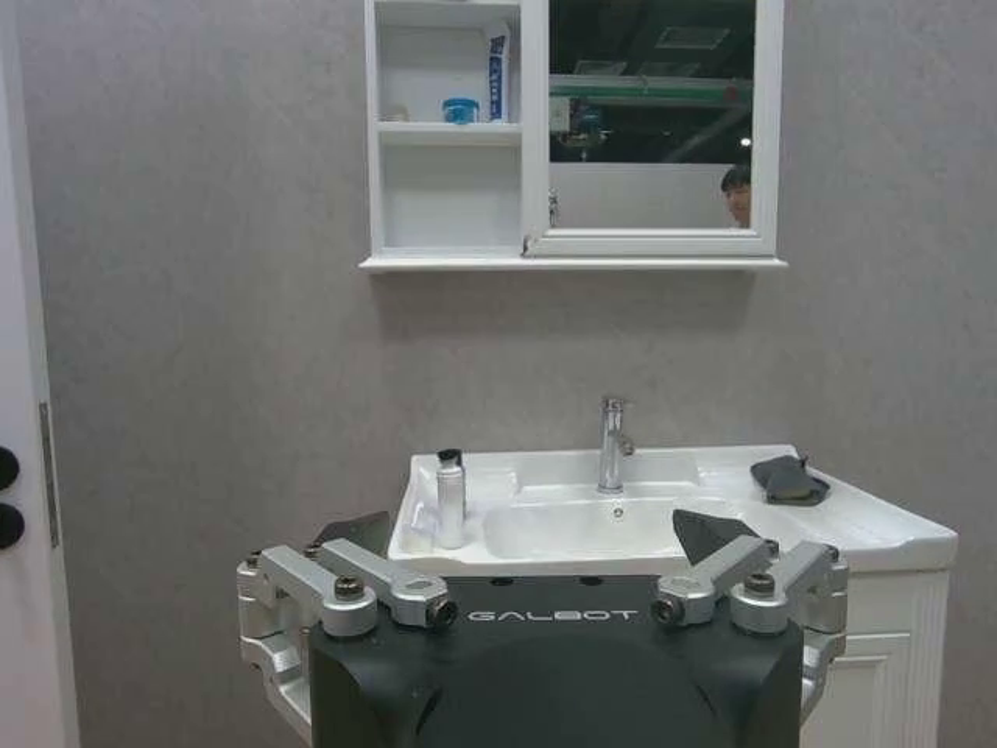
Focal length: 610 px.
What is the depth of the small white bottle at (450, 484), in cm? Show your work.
Real span ~ 13.5 cm
Opposite edges: (450, 449), (450, 549)
Span in pixels = 549 - 449 = 100 px
Depth = focal length * real span / span in pixels = 610 * 13.5 / 100 = 82.3 cm
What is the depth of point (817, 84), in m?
1.051
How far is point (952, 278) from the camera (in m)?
1.101
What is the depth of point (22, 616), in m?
0.639
